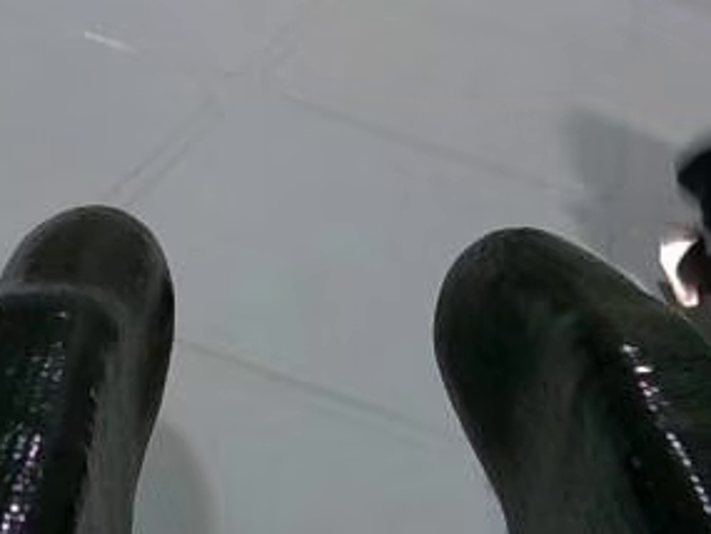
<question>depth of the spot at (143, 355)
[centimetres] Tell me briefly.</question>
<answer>The camera sees the spot at (143, 355) at a depth of 8.6 centimetres.</answer>
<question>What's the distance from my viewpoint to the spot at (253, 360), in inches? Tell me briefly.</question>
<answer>Looking through the camera, the spot at (253, 360) is about 7.2 inches away.</answer>
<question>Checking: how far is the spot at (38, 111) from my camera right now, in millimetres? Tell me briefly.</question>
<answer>Seen from the camera, the spot at (38, 111) lies at a depth of 233 millimetres.</answer>
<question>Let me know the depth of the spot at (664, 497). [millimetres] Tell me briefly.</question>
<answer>The spot at (664, 497) is at a depth of 66 millimetres.</answer>
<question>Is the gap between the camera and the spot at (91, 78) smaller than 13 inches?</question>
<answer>Yes</answer>
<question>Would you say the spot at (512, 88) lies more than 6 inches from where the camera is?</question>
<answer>Yes</answer>
